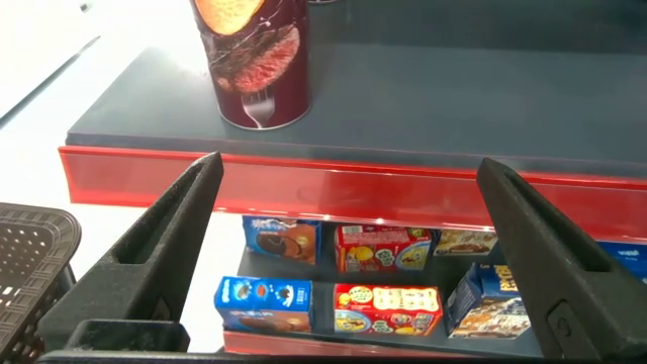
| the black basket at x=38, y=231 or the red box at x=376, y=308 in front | The black basket |
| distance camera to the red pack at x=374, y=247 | 0.561 metres |
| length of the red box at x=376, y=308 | 0.155 metres |
